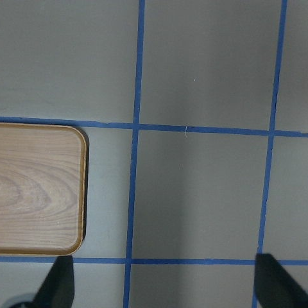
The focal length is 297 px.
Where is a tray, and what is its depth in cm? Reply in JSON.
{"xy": [2, 185], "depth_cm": 50.0}
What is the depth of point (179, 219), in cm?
53.2
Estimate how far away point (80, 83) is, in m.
0.496
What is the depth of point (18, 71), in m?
0.486
